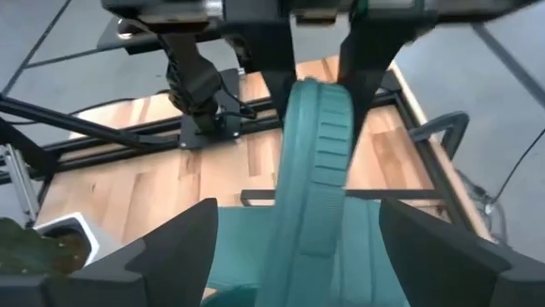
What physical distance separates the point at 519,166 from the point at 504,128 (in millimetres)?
225

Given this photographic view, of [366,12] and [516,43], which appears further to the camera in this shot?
[516,43]

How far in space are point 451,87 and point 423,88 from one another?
0.149 metres

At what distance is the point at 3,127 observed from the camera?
1.843 ft

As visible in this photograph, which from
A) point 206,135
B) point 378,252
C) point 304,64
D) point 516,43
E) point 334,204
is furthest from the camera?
point 516,43

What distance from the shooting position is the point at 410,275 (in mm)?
87

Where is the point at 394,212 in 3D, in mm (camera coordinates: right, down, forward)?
(39, 19, 96)

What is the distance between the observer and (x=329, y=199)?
0.342 feet

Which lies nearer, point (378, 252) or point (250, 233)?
point (378, 252)

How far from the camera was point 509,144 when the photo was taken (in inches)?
55.83

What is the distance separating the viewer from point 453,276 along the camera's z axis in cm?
7.0

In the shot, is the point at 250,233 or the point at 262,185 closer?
the point at 250,233

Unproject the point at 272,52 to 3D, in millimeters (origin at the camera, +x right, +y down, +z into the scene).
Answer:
(0, -43, 129)

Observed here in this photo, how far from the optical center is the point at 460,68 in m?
1.785

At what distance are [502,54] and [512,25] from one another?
30.0cm

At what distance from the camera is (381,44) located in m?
0.125

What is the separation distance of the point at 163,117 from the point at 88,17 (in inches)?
133.49

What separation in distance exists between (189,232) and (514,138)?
1.798 m

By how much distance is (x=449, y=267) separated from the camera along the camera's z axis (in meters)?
0.071

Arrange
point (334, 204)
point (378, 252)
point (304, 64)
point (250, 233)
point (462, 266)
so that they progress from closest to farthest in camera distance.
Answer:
point (462, 266) → point (334, 204) → point (378, 252) → point (250, 233) → point (304, 64)

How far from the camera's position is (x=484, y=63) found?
5.814 feet

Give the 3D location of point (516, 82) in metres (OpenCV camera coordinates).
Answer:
(1.329, -0.387, 1.635)

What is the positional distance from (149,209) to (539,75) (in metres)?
2.060
